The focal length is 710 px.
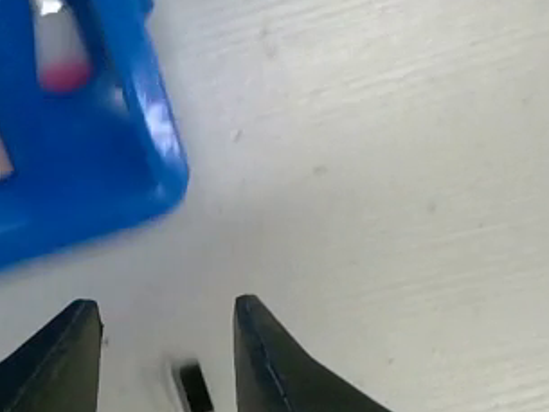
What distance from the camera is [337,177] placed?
287 mm

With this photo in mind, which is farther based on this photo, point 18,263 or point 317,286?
point 317,286

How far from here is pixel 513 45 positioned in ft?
0.94

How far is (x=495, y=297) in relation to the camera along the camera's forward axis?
0.29 m

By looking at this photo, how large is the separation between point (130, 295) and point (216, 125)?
78 mm

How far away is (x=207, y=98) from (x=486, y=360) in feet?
0.50

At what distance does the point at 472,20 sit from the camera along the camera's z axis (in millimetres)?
286

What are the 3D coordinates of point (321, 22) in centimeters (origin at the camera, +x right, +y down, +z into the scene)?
(1.8, -7.1, 28.2)

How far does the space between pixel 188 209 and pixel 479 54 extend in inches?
5.06

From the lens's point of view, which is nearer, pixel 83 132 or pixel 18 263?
pixel 18 263

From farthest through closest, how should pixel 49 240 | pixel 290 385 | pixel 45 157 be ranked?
pixel 45 157 > pixel 49 240 > pixel 290 385

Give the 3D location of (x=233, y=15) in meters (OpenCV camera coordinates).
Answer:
(-0.017, -0.075, 0.280)

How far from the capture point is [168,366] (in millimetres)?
289

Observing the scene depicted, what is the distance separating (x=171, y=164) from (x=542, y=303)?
6.78 inches

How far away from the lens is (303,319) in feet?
0.95

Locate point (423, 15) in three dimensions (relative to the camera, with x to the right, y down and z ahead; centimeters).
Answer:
(5.7, -7.4, 28.4)

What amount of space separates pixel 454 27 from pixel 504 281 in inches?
4.01

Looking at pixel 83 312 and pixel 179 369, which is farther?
pixel 179 369

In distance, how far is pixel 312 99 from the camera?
0.932 feet

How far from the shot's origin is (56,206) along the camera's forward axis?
277 mm

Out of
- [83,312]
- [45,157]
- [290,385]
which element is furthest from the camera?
[45,157]

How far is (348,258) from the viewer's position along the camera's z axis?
0.951 feet

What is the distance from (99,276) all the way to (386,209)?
11.8cm
